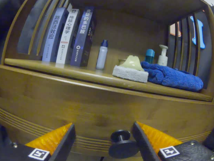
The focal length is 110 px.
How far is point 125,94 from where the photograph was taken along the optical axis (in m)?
0.151

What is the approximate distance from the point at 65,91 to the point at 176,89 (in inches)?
8.61

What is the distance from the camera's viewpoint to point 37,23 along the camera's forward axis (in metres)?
0.254

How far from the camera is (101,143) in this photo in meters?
0.154

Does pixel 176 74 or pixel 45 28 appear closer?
pixel 176 74

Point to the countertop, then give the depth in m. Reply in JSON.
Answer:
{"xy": [87, 74], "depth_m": 0.175}

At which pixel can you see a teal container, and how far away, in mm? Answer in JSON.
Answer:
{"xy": [150, 56], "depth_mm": 454}

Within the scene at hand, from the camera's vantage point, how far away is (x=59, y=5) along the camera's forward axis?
1.048ft

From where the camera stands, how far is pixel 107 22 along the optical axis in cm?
51.2

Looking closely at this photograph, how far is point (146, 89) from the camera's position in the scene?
182 millimetres

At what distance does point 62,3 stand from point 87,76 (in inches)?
16.22

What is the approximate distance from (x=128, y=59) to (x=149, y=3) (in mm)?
391

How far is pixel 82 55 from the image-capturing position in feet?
1.256

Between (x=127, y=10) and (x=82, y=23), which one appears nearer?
(x=82, y=23)

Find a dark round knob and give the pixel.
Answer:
(122, 144)

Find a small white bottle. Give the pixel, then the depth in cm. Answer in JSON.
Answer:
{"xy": [101, 53], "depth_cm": 43.0}

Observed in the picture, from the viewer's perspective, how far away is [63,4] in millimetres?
339

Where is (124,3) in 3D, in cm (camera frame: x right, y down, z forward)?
(8.2, -41.2, 41.0)

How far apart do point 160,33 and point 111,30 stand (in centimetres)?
28.3

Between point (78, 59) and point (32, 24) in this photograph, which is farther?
point (32, 24)

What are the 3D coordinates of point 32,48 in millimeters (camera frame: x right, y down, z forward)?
(-224, -114, 277)

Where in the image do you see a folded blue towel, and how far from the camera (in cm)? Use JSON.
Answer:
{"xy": [174, 78], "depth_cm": 23.7}
